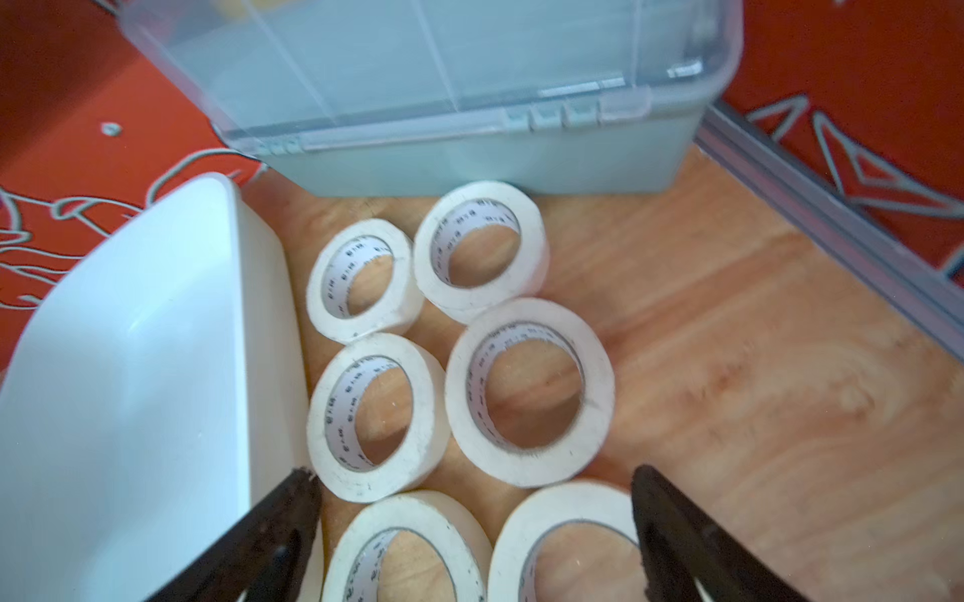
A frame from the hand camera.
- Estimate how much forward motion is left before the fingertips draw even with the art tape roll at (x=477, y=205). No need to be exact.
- approx. 25 centimeters
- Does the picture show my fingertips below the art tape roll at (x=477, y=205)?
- yes
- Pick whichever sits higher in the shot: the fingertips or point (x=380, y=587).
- the fingertips
